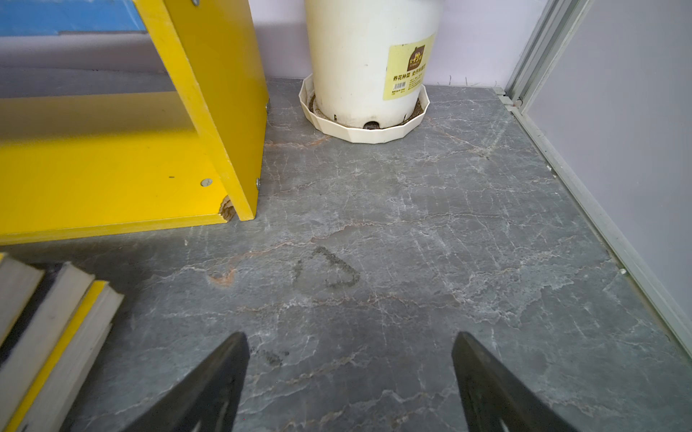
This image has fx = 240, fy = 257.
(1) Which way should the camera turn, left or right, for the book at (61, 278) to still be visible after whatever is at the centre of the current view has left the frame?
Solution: Left
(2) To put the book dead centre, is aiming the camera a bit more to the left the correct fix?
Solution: Yes
